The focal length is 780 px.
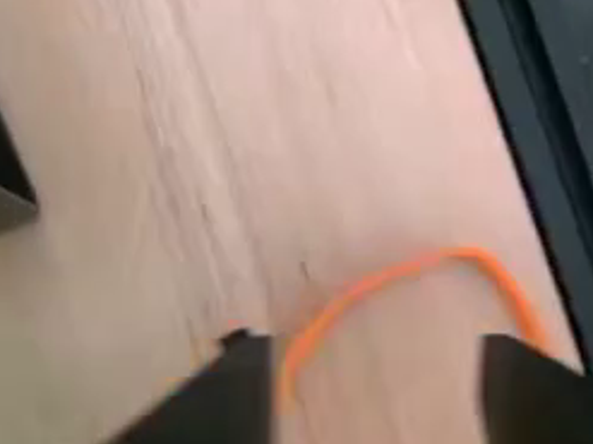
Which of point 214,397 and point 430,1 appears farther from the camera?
point 430,1

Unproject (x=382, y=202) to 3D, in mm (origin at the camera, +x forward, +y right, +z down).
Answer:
(157, 17, -4)

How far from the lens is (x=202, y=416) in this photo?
79 mm

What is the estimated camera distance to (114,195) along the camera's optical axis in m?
0.156

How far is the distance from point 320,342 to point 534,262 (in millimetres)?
46

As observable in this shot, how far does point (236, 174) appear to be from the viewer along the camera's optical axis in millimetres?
157

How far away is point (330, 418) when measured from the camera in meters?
0.152

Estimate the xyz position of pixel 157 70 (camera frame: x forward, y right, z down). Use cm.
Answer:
(15.9, -2.8, -3.1)

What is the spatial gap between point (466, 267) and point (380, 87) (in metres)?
0.041

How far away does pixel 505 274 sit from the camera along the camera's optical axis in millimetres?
155

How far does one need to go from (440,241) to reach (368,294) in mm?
18

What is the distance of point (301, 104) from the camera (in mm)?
159

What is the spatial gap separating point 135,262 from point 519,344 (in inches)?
3.24

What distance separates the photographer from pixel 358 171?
158 mm

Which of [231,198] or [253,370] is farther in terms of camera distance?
[231,198]

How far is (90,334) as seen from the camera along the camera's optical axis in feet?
0.500

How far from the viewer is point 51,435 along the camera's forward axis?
150mm

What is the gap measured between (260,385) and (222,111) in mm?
80

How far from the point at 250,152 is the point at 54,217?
0.041 meters

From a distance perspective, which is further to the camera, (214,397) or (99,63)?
(99,63)

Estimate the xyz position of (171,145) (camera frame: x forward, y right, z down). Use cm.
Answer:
(15.7, -2.5, -1.5)
